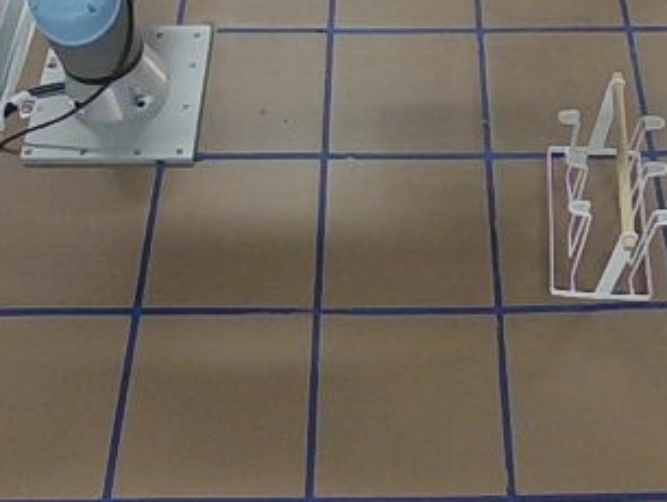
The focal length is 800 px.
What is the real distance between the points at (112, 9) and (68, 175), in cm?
26.6
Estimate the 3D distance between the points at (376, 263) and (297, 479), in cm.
29.5
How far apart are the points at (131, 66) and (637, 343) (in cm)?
78.1
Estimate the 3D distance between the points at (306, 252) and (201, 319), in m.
0.164
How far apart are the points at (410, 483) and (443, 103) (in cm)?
55.5
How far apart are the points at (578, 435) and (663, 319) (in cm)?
19.6
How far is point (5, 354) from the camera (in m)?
1.031
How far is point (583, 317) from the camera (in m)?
1.054
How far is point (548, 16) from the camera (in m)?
1.308
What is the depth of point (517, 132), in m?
1.197
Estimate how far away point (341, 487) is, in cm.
95.2
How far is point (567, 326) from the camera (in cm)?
105.0
